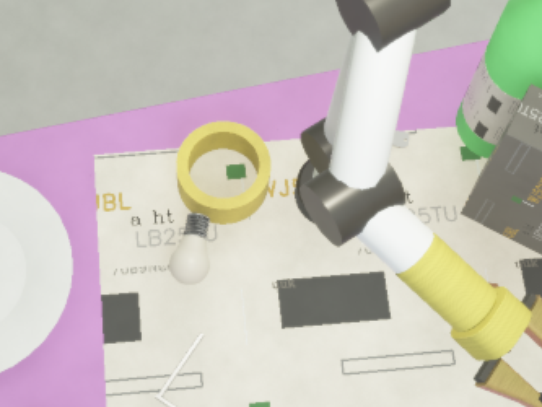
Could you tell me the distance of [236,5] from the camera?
2289 millimetres

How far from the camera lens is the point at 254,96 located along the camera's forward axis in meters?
1.35

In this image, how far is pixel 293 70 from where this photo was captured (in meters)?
2.25

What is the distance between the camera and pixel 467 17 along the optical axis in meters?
2.30

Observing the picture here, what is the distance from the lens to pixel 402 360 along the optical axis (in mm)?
1254

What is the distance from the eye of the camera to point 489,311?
98.1 cm

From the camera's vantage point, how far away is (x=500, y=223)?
1283 mm

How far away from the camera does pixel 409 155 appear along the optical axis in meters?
1.33

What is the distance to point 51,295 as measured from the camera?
1.25 m
